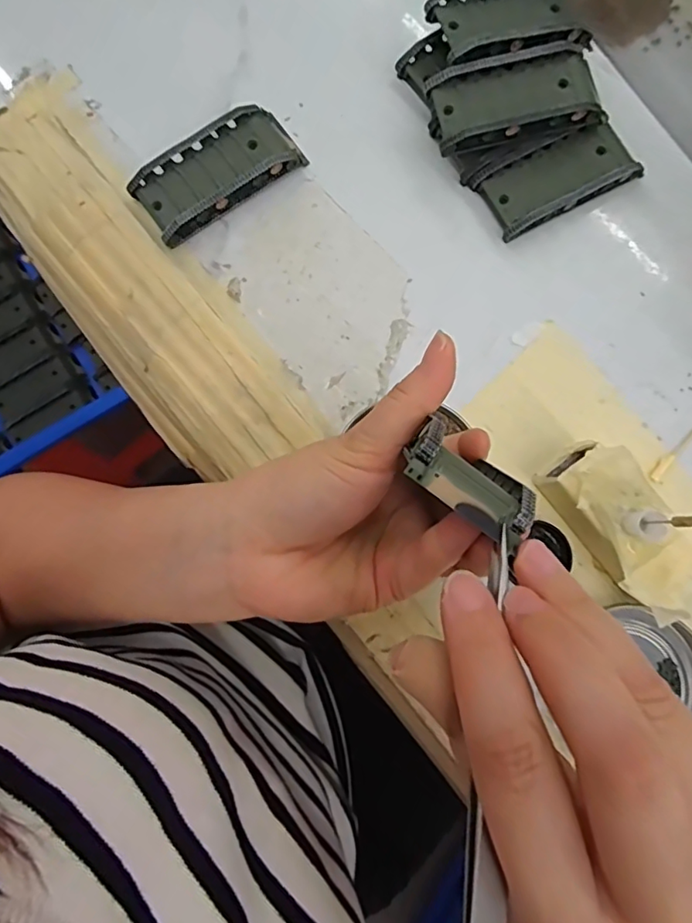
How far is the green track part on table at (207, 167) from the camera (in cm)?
31.3
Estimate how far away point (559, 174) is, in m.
0.305
